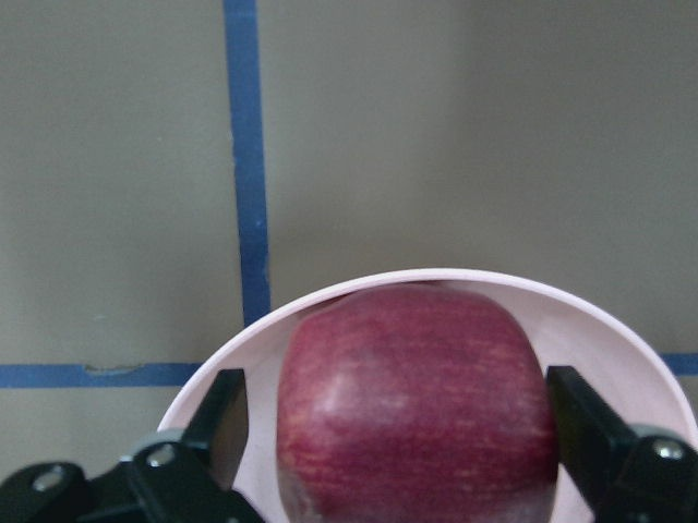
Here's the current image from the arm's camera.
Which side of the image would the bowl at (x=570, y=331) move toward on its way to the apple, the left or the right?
Left

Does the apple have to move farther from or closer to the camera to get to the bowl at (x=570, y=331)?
Farther

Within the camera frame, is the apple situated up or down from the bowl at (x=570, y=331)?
Down

